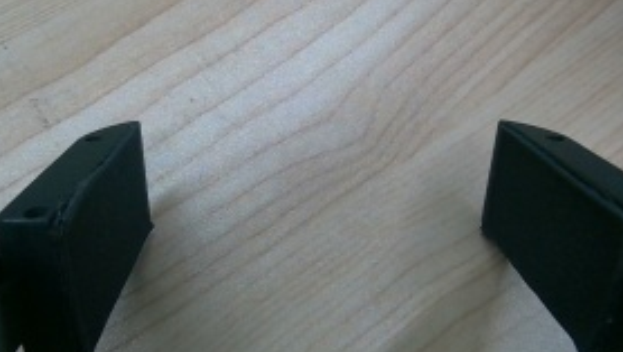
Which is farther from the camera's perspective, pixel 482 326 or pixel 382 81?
pixel 382 81

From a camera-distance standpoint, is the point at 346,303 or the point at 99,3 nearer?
the point at 346,303

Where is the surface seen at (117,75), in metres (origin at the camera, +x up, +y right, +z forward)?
(0.025, -0.049, 0.118)

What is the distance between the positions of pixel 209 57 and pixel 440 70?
5.9cm

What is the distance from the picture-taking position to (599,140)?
11.8 cm

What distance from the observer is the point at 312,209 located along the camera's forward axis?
0.351 ft

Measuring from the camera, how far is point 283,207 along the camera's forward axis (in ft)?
0.350

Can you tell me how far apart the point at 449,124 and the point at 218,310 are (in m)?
0.068

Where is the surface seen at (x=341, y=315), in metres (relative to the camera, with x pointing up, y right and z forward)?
(-0.027, 0.006, 0.099)

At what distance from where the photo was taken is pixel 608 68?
0.127 meters

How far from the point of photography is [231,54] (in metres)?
0.122

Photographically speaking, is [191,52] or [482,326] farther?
[191,52]

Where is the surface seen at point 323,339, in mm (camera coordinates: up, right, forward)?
(-32, 2, 96)

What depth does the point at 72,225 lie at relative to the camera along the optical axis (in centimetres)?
6.4

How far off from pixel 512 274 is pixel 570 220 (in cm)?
3.4

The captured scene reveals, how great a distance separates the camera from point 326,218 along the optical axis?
0.106 meters

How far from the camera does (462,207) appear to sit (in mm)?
110

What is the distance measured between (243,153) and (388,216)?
3.5cm

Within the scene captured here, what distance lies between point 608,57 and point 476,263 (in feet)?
0.228

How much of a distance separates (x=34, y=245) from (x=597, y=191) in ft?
0.250

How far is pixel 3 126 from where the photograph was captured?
11.0 centimetres
